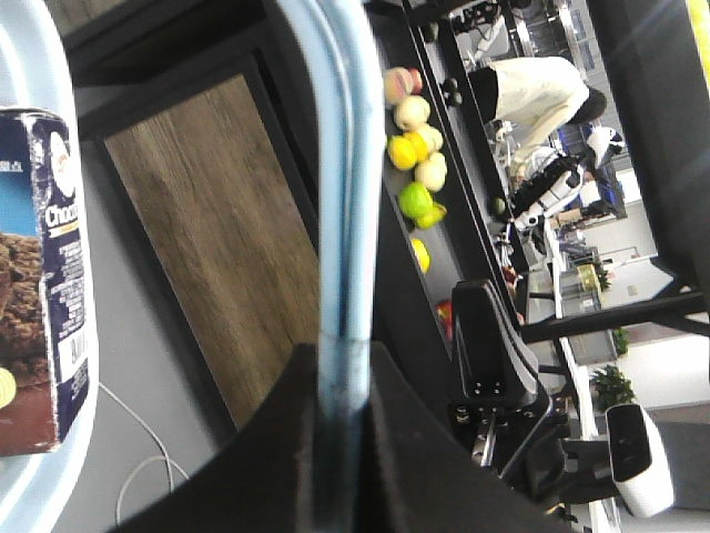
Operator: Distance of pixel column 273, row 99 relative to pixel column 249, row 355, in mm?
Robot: Straight line: 621 mm.
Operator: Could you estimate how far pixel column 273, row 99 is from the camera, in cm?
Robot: Somewhere near 106.0 cm.
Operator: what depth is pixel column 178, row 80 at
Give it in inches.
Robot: Approximately 45.1 in.
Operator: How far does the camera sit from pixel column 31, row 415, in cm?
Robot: I'd say 21.1 cm.
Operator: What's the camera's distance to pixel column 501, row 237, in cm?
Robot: I'd estimate 219.9 cm.
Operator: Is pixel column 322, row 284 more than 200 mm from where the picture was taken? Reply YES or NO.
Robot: NO
